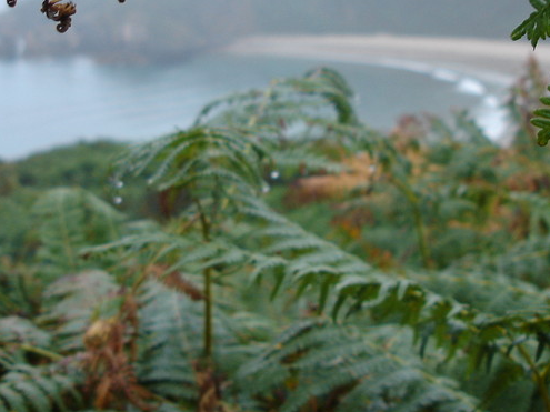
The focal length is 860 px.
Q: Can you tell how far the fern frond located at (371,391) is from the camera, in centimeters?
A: Looks like 96.6 centimeters.
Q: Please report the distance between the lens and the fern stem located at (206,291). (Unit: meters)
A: It's roughly 1.035 meters from the lens.
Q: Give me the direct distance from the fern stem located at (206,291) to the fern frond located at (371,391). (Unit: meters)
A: Best guess: 0.225 meters.
